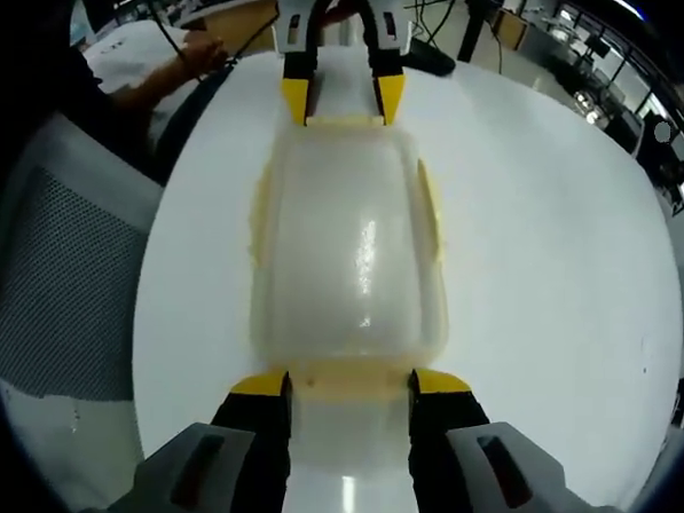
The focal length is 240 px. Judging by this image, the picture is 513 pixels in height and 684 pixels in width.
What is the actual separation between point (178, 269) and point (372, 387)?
0.151 metres

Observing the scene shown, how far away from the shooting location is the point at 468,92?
0.220 m

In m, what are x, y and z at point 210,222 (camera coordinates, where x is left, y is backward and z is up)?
(0.096, -0.158, 0.025)

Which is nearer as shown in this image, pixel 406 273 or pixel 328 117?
pixel 406 273

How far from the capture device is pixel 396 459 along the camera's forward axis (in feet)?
0.347

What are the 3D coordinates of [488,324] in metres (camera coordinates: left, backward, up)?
(-0.095, -0.133, -0.045)

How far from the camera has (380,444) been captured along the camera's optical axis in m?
0.110

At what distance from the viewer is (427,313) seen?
13.6cm

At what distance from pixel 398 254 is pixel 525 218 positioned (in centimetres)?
12.4

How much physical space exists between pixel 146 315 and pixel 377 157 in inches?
8.51

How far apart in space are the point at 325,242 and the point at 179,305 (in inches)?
4.39

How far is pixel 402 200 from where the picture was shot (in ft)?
0.530

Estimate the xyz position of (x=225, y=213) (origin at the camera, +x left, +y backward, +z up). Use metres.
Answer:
(0.085, -0.160, 0.031)

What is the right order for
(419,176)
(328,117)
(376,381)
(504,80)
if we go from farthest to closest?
(504,80)
(328,117)
(419,176)
(376,381)

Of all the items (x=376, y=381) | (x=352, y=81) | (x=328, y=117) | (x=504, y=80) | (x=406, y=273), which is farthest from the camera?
(x=504, y=80)

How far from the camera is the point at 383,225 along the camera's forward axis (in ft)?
0.509

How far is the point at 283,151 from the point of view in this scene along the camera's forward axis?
7.00 inches

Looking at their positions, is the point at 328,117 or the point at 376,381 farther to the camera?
the point at 328,117

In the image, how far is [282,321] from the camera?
0.135 meters

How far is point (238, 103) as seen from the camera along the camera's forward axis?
207 millimetres

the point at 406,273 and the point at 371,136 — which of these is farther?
the point at 371,136

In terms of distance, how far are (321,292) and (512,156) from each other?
0.224m

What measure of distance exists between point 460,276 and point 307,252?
0.099 meters
